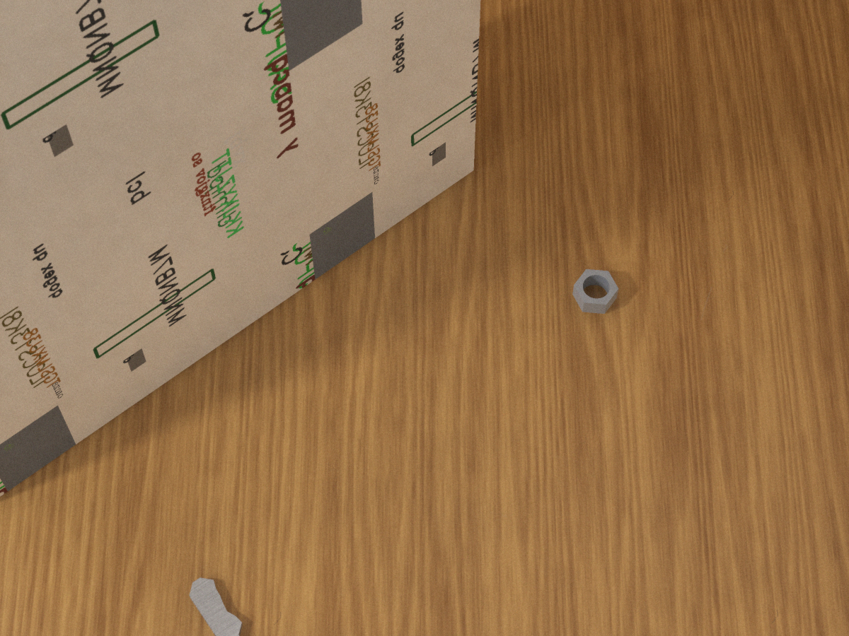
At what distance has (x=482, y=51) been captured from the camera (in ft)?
2.006

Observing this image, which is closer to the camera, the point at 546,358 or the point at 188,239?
the point at 188,239

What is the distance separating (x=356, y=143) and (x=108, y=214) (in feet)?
0.307

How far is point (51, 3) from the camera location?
37.8 centimetres

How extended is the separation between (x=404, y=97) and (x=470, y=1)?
3.7cm

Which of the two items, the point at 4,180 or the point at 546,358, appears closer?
the point at 4,180

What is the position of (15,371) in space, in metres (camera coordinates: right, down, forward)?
(-0.117, 0.015, 0.481)

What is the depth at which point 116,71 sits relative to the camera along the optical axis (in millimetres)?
412

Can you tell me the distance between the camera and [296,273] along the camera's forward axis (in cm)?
55.4

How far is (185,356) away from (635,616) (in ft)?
0.542

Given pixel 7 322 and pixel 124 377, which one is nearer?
pixel 7 322

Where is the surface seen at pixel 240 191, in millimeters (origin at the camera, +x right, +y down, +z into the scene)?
(-54, -37, 492)

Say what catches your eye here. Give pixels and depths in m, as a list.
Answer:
- nut [601,281]: 0.563 m

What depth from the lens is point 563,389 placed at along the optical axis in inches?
21.56

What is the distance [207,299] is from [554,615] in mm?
145

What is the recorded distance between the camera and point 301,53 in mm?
460

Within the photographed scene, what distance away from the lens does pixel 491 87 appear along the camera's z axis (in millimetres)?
604

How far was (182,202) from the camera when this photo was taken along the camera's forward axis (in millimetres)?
475
